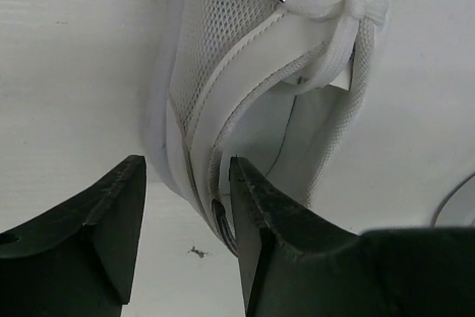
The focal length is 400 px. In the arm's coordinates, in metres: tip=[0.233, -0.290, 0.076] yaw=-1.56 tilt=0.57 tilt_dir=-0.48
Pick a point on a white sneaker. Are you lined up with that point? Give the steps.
White sneaker: at (258, 82)
Spot straight below the gripper: (186, 164)
Offset right in the picture: about 0.022 m
Offset up in the picture: about 0.034 m
Picture right, in the arm's axes = (cos(yaw), sin(yaw)) = (cos(-1.56), sin(-1.56)) = (0.011, -1.000)
Picture up, in the arm's axes = (-sin(yaw), cos(yaw)) = (1.000, 0.011)
Move = offset right * picture right + offset up * picture up = 0.022 * (0.011, -1.000) + 0.034 * (1.000, 0.011) = (0.034, -0.022) m
Goal = tip + move = (0.233, -0.290) + (0.034, -0.022) = (0.267, -0.312) m
Length of the move = sqrt(0.034^2 + (-0.022)^2) = 0.040 m
Lined up (within 0.02 m)? 0.040 >= 0.02, so no
